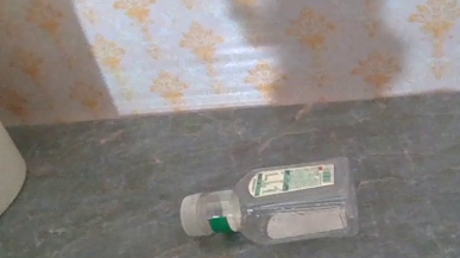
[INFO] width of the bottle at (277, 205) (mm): 72
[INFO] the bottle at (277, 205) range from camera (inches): 15.6
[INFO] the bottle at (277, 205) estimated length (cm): 16.2
